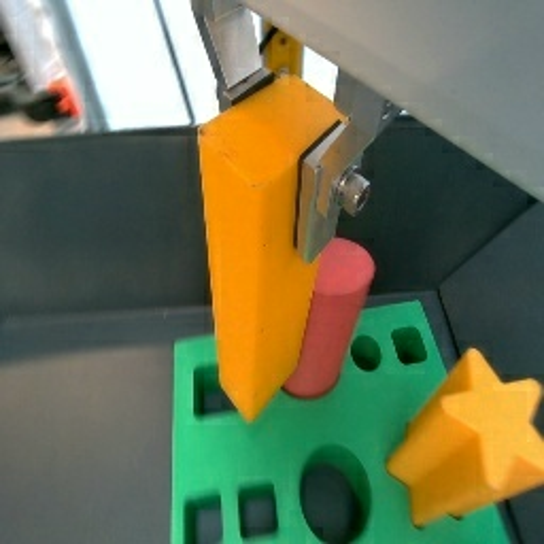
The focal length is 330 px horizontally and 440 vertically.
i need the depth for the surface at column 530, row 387 17.0 centimetres.
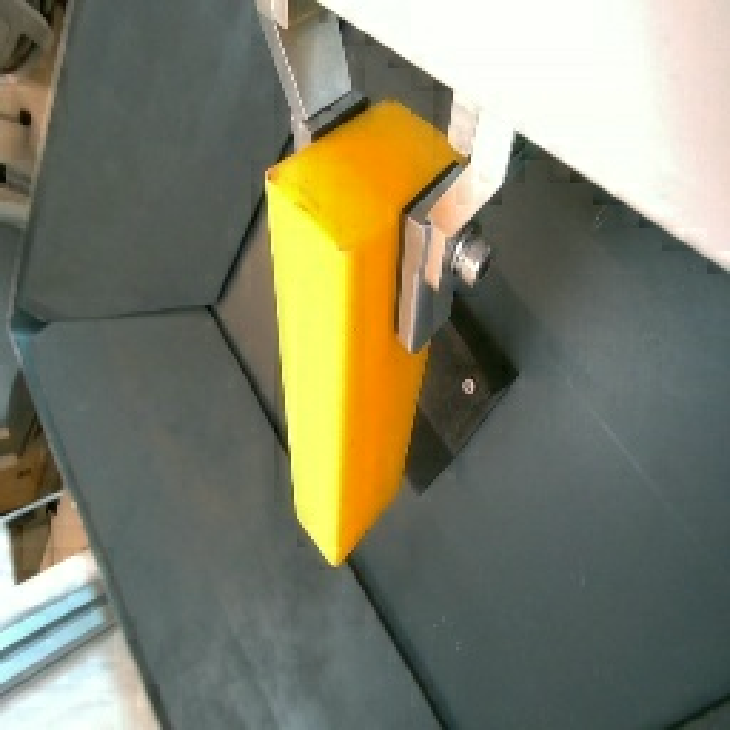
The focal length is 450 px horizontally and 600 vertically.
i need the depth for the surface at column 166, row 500 47.6 centimetres.
